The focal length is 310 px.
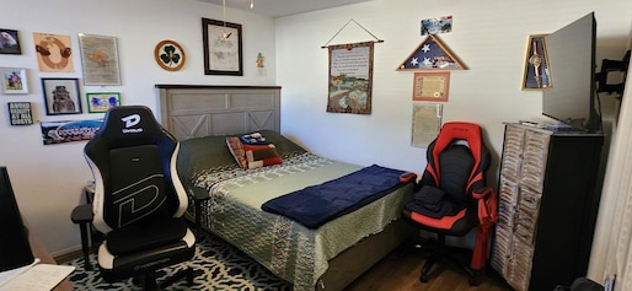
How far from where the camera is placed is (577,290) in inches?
28.6

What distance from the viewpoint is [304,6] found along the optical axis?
3494 mm

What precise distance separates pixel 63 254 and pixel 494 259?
367 cm

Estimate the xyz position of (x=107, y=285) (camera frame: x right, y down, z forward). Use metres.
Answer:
(-1.56, 1.05, 2.38)

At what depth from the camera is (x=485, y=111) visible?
2.61m

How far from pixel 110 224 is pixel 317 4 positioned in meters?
2.81

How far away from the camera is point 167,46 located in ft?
10.6

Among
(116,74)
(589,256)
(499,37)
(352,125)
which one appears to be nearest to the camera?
(589,256)

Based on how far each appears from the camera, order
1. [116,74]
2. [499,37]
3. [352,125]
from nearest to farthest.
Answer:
[499,37] < [116,74] < [352,125]

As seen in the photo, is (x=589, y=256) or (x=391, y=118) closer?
(x=589, y=256)

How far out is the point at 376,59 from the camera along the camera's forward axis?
322cm

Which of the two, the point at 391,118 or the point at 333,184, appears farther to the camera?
the point at 391,118

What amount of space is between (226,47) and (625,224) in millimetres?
3717

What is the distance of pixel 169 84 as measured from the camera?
10.8 ft

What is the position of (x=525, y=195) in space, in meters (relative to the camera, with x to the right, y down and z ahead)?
(1.41, 0.34, 2.02)

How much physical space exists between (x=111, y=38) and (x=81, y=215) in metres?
1.77

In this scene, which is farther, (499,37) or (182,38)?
(182,38)

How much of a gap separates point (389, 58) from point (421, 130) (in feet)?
2.70

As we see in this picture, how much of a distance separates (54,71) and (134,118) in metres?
1.14

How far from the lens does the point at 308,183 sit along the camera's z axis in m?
2.76

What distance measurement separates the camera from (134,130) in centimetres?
214

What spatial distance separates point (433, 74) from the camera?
2.85 metres

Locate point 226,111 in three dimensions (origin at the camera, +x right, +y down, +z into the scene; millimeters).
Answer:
(-1073, -420, 3745)
